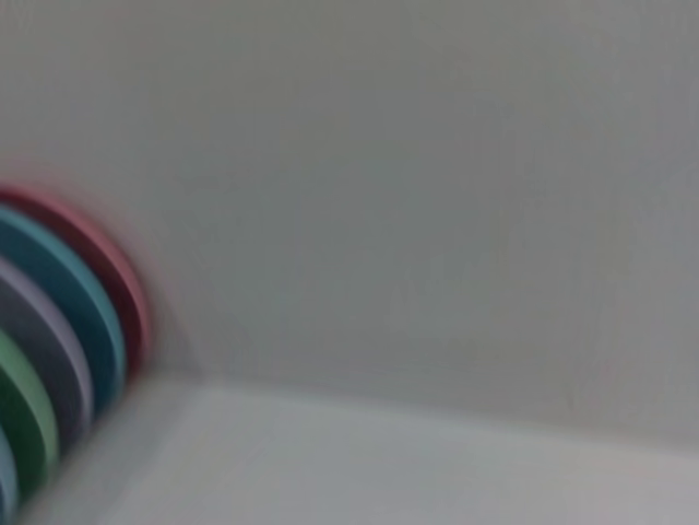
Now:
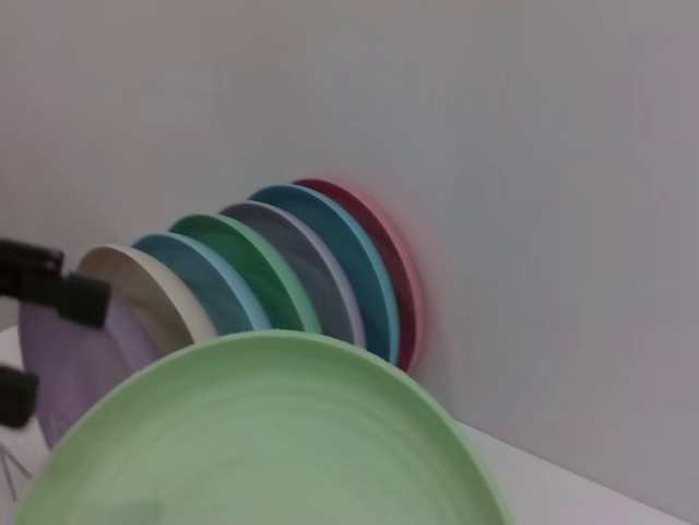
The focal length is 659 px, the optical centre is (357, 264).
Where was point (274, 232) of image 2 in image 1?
out of view
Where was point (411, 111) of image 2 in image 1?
[75, 108]
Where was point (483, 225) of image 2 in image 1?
[188, 216]
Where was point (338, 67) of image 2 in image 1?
out of view
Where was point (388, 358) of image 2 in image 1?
[124, 372]
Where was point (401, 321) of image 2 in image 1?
[131, 328]
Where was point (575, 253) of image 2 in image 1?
[280, 227]
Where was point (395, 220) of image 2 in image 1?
[96, 224]
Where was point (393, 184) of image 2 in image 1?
[81, 188]
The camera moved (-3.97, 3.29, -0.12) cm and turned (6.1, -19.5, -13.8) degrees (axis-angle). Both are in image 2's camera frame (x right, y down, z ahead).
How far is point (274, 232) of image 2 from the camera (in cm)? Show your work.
In image 1: out of view, so can't triangulate
Estimated depth ≈ 46.8 cm
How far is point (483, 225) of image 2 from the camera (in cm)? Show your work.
In image 1: (188, 216)
Lens distortion: small
With the camera's turn undone = (188, 216) rotated by (-6.1, 19.5, 13.8) degrees = (422, 275)
Shift in x = 422 − 483 = -61 px
Pixels from centre = 422 − 357 = 65 px
Depth = (focal length × move right − pixels from centre × move ahead) ÷ shift = (659 × (-3.97) − 65 × (-0.12)) ÷ (-61) = (-2616.23 − (-7.8)) ÷ (-61) = -2608.43 ÷ (-61) = 42.8 cm
